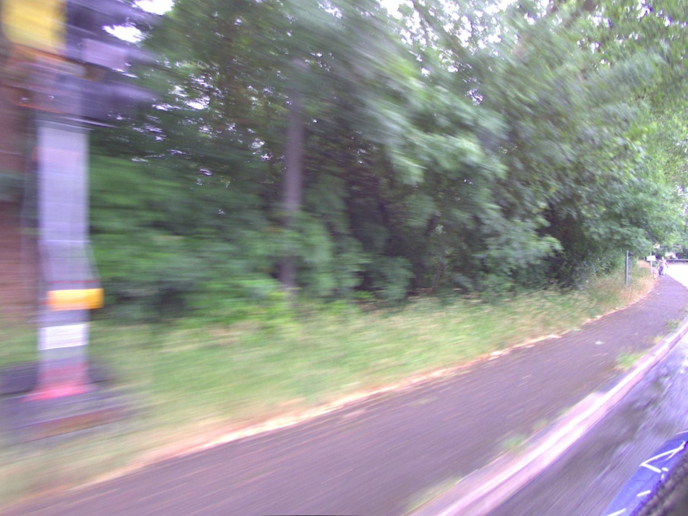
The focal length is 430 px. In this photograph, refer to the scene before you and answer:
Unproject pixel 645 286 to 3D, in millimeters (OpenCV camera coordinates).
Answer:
(11333, 1023, 17047)

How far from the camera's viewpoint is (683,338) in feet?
27.7

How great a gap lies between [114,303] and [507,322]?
581 centimetres

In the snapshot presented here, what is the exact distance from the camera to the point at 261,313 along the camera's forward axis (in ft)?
18.0

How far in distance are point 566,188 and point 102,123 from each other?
10542 mm

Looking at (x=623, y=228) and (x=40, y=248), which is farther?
(x=623, y=228)

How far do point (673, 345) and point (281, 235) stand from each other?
672 cm

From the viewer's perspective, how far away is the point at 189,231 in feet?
17.5

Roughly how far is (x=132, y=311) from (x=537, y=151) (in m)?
8.03

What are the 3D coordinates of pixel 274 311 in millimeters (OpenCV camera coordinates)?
(-920, 676, 5603)

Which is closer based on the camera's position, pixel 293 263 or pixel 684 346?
pixel 293 263

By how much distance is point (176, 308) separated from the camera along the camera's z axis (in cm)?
491

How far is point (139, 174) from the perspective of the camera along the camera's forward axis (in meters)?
4.42

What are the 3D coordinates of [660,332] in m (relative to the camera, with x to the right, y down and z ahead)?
(5.84, 1.32, 8.41)

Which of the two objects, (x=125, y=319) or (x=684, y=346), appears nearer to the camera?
(x=125, y=319)

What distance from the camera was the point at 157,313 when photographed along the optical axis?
4.73m

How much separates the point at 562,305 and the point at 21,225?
30.3 ft

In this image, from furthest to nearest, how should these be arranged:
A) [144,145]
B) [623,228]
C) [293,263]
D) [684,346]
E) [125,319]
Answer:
[623,228] > [684,346] > [293,263] > [144,145] > [125,319]

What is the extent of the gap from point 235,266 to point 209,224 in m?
0.97

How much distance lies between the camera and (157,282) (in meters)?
4.49

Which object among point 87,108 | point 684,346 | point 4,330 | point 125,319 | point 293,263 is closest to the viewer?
point 87,108

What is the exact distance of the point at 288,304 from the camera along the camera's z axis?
645cm

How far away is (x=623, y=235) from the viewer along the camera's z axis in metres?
10.6
